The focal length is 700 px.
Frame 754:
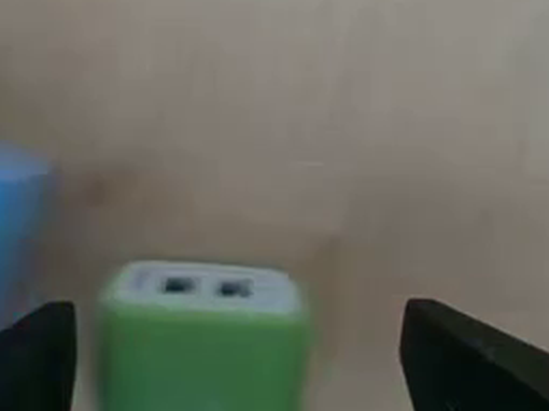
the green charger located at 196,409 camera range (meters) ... 0.097
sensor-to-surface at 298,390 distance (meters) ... 0.102
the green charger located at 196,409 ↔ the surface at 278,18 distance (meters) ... 0.067
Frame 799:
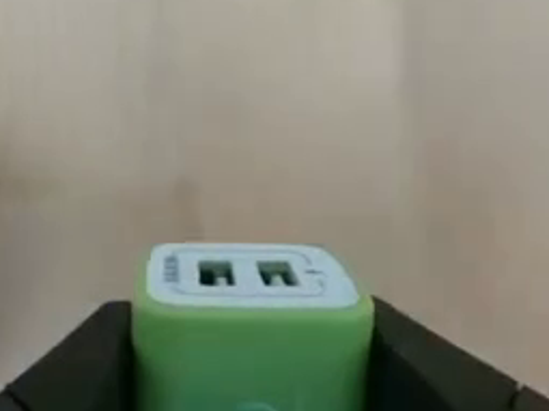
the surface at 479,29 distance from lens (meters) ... 0.155
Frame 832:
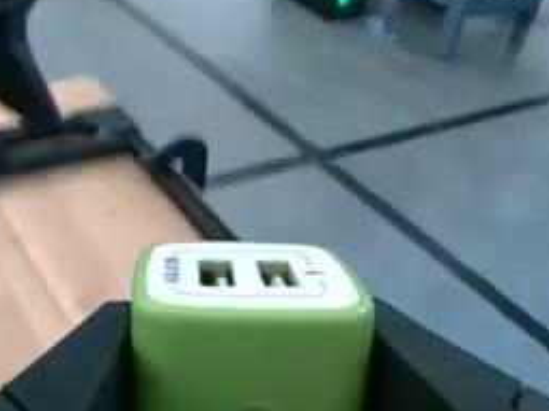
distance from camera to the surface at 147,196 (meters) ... 0.718
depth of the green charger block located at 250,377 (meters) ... 0.086
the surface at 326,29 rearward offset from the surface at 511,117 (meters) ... 0.492
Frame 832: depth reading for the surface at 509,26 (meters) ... 3.927
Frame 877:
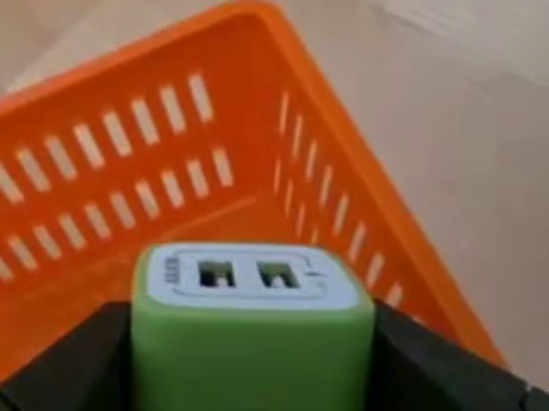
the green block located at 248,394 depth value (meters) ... 0.088
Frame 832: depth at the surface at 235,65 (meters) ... 3.051
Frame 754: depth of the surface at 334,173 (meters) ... 0.128
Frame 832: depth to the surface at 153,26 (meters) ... 3.258
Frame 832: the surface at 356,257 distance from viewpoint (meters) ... 2.099
